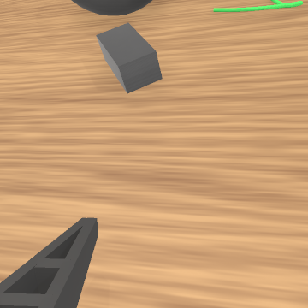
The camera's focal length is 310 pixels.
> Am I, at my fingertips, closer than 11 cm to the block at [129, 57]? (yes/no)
no
